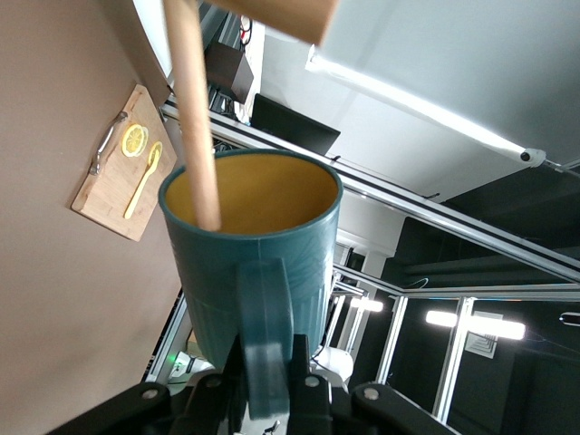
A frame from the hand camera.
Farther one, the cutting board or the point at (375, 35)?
the point at (375, 35)

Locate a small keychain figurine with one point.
no small keychain figurine in view

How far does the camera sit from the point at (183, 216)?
159 mm

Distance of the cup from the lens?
127 mm

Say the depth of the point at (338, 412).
108 mm

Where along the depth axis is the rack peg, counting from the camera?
113 mm

